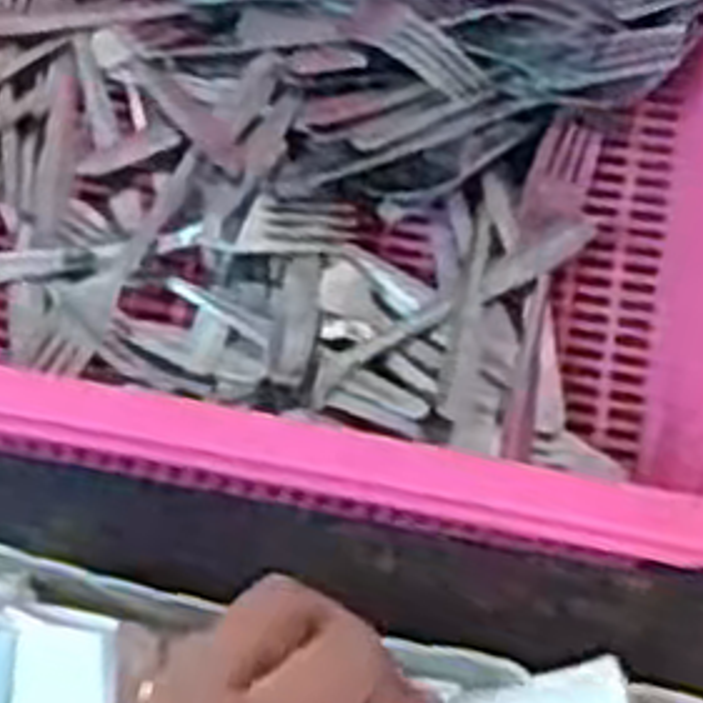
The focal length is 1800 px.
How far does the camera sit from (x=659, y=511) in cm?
58.4

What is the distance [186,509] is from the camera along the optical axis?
0.679 meters

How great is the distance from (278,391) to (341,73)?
5.15 inches

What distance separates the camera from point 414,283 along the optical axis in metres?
0.684

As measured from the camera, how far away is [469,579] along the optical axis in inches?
26.34

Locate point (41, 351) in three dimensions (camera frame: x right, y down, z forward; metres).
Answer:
(-0.114, 0.000, 0.657)

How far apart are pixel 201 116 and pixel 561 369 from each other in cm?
16.8

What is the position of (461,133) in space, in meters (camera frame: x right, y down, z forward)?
(0.042, -0.084, 0.698)

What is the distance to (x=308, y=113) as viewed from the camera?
0.693 meters

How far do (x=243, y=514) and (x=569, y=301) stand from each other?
15.0 cm

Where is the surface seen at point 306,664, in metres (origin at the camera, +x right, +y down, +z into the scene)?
(-0.010, 0.071, 0.409)

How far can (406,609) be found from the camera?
67.3 centimetres

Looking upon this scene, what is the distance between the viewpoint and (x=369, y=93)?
27.54 inches

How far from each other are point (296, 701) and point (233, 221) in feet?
0.990

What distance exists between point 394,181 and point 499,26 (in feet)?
0.255

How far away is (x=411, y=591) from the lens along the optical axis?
2.208ft

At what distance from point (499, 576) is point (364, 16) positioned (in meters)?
0.225

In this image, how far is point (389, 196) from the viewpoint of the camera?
2.260 ft
